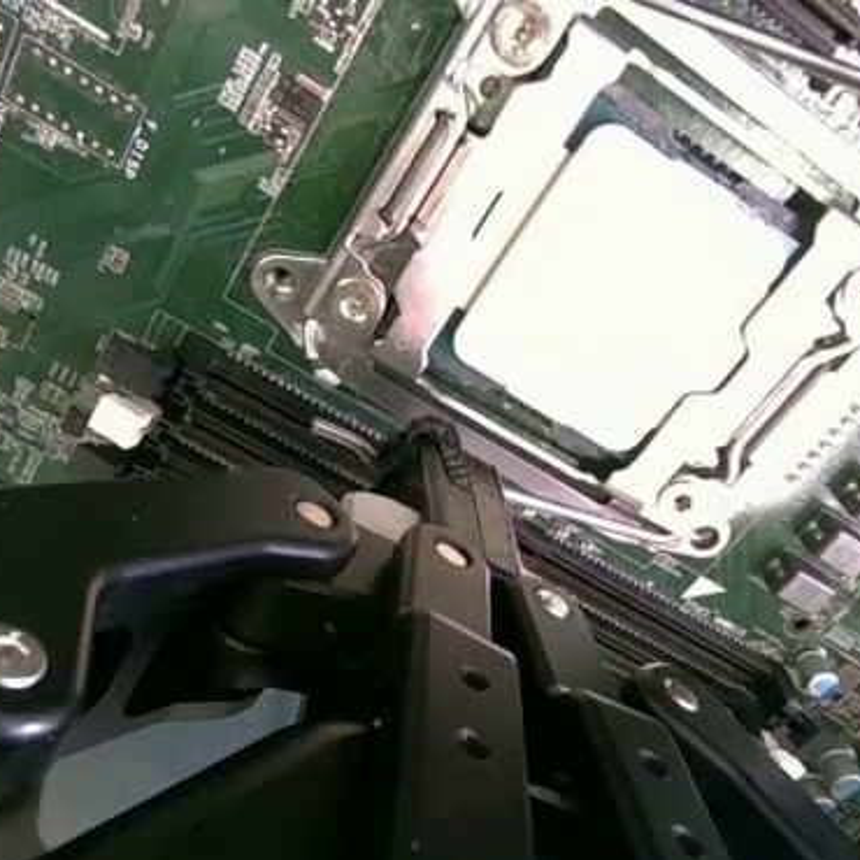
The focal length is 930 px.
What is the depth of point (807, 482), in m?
0.17
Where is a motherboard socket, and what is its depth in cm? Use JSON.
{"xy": [340, 289], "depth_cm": 15.2}
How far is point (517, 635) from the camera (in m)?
0.12
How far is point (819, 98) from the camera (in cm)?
13.8
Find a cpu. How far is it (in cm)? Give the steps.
Position in the image: (619, 280)
Endpoints: (546, 416), (707, 180)
Size in pixels = sqrt((707 - 546)^2 + (416 - 180)^2) = 286 px
Real size: about 4.4 cm
Distance from the camera = focal length * real size / size in pixels = 930 * 4.4 / 286 = 14.3 cm
